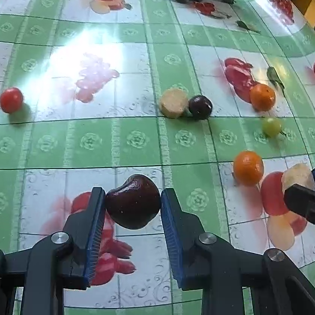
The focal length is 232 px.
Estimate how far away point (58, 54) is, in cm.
30.7
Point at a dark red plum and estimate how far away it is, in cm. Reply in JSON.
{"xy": [134, 201], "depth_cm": 11.0}
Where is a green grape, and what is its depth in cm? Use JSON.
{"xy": [272, 125], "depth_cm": 24.2}
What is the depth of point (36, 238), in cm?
19.0
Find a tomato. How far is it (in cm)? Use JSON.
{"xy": [11, 99], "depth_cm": 24.1}
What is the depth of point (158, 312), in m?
0.162
